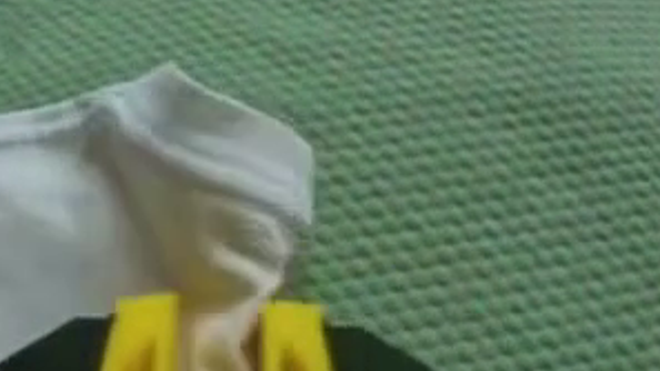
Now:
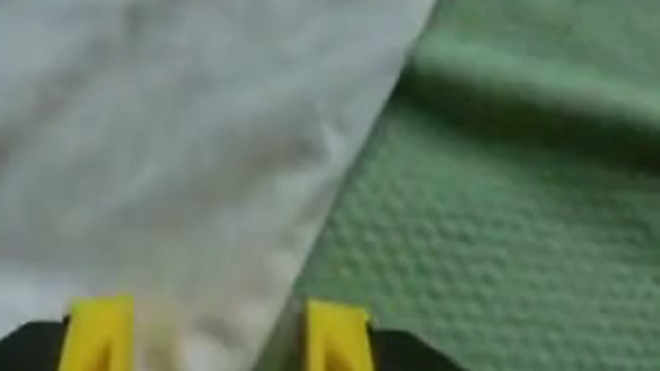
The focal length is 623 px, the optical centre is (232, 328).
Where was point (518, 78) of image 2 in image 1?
out of view
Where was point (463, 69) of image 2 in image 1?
out of view
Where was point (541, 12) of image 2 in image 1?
out of view
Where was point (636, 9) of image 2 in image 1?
out of view
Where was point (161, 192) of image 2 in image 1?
out of view
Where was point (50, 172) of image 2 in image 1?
out of view
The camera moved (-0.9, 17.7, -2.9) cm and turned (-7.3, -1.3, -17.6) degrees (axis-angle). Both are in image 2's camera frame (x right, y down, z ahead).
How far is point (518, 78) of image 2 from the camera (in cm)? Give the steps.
Match in image 1: out of view, so can't triangulate
Depth ≈ 18.0 cm
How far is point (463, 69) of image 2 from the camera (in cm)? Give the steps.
Match in image 1: out of view, so can't triangulate
Depth ≈ 18.3 cm
